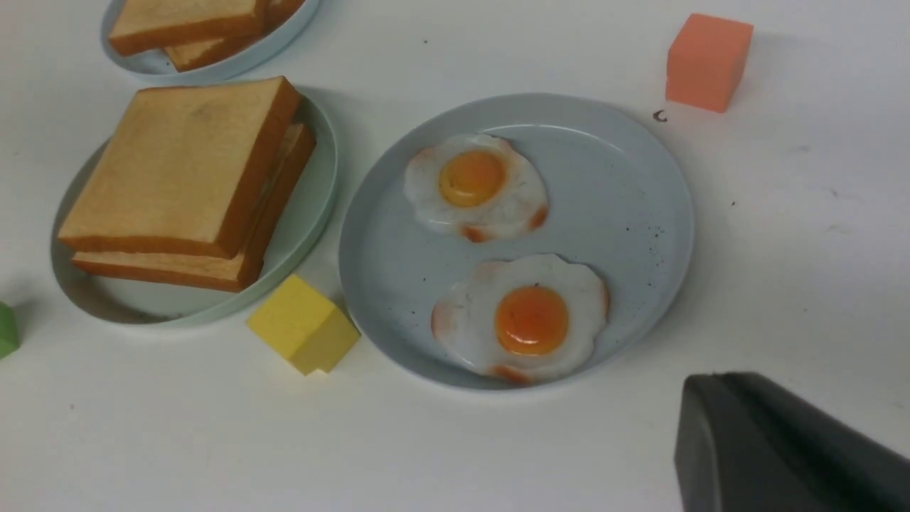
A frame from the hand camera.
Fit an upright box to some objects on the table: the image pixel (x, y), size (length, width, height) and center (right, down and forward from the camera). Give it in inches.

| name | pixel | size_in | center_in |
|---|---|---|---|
| yellow block | [304, 327] | [1.4, 1.4, 1.4] | [-2.9, 1.6, 13.1] |
| orange block | [707, 60] | [1.5, 1.4, 1.5] | [5.6, -4.1, 14.4] |
| gray plate | [621, 206] | [7.2, 6.7, 0.6] | [1.2, -0.6, 13.8] |

